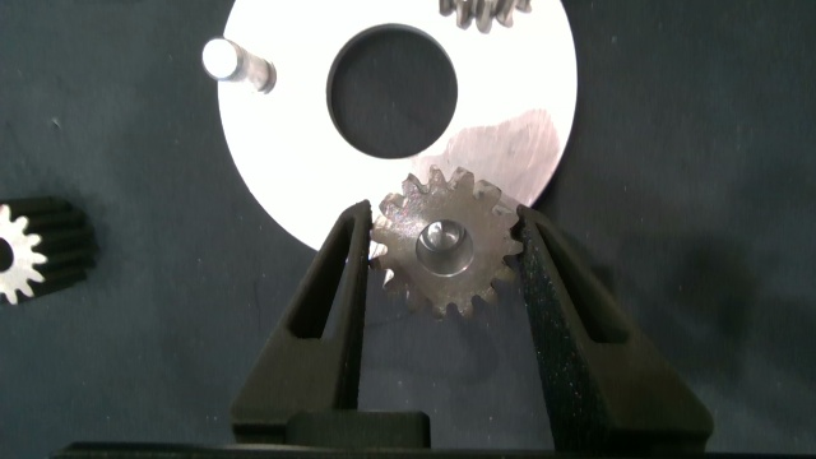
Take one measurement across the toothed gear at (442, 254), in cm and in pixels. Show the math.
Real size ≈ 3.7 cm
Edge pixels: (428, 303), (467, 171)
Size in the image = √((467 - 428)² + (303 - 171)²) = 138 px
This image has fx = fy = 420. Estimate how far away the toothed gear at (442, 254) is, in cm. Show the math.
Depth = focal length × real size / size in the image = 420 × 3.7 / 138 = 11.3 cm
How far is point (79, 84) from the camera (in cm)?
17.3
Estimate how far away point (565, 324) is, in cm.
8.3
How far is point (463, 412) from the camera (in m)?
0.183
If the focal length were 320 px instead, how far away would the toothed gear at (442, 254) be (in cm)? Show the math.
Depth = focal length × real size / size in the image = 320 × 3.7 / 138 = 8.6 cm
